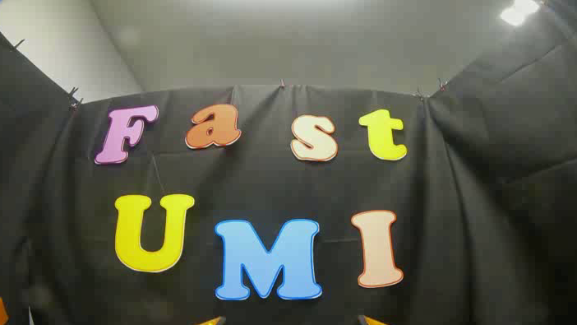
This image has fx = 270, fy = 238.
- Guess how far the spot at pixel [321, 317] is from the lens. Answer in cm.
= 72.1
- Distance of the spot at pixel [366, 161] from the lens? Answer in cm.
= 97.4
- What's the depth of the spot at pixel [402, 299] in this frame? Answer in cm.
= 74.8
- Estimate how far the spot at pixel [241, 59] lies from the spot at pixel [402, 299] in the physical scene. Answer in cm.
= 256.1
